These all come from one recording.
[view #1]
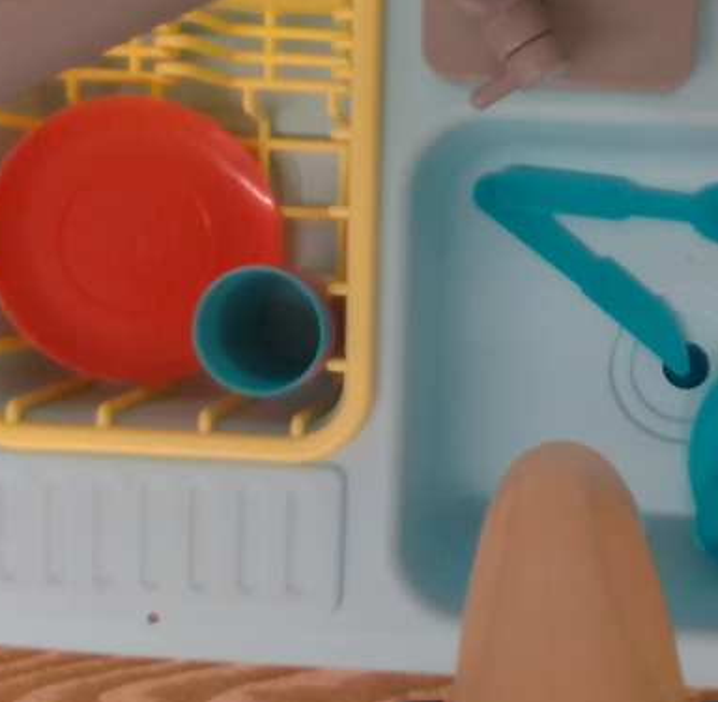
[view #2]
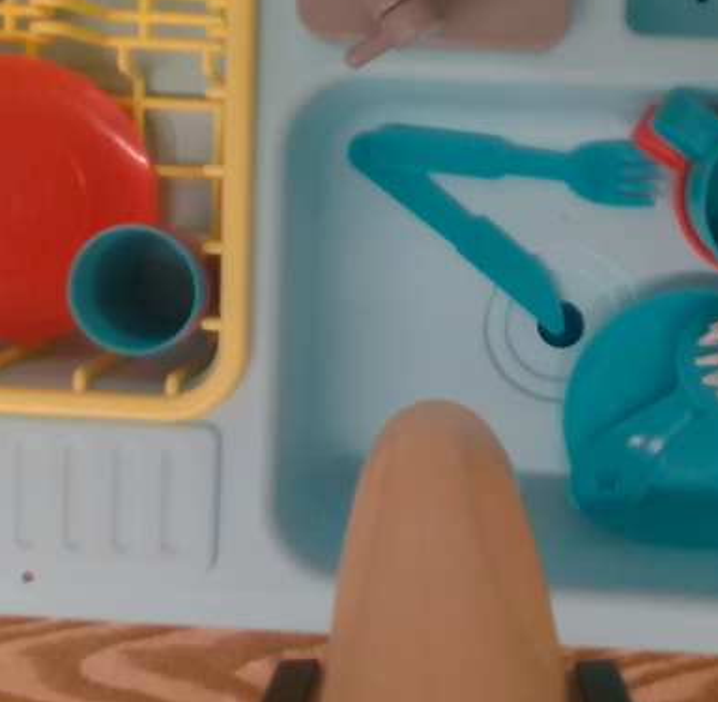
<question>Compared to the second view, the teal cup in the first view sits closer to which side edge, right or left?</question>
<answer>Right</answer>
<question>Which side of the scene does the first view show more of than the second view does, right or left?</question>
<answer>Left</answer>
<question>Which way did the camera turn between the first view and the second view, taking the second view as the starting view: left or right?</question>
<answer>Left</answer>
